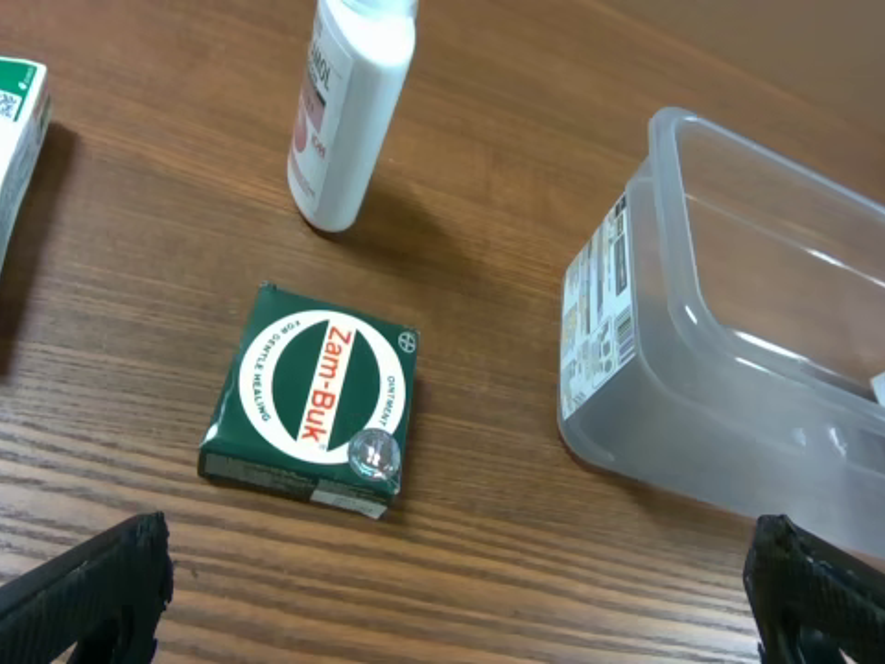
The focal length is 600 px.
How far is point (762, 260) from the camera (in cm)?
29.0
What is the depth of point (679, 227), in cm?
19.7
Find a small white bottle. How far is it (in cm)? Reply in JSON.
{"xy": [343, 80], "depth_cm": 20.7}
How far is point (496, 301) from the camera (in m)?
0.287
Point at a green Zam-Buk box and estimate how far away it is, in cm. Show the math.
Position in the image: (306, 434)
Endpoints: (291, 496), (349, 312)
Span in pixels = √((349 − 291)² + (496 − 312)²) = 193 px
True span ≈ 6.6 cm
Depth = focal length × true span / span in pixels = 600 × 6.6 / 193 = 20.5 cm
